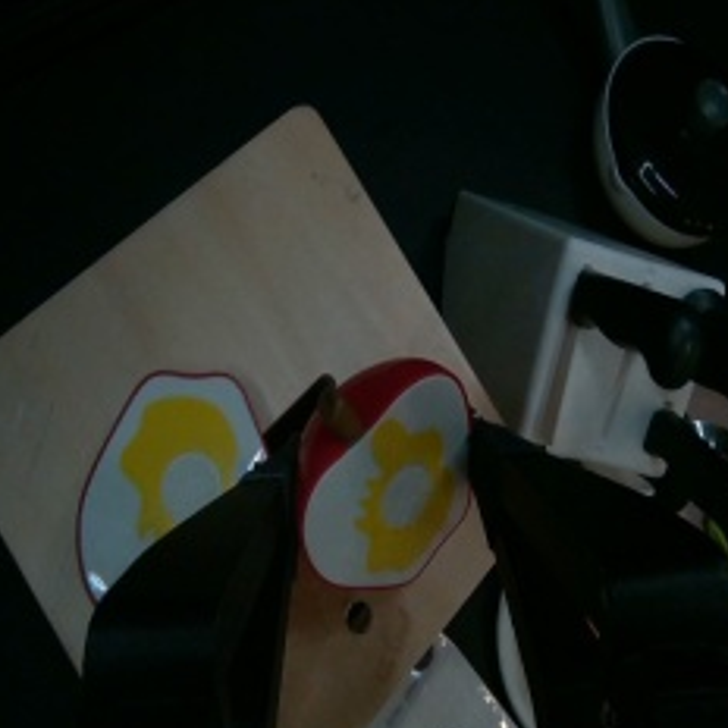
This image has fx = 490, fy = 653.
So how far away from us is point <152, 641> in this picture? ~7.0 cm
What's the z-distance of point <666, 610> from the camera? ~7.0 cm
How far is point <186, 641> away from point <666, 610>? ~7.0 cm
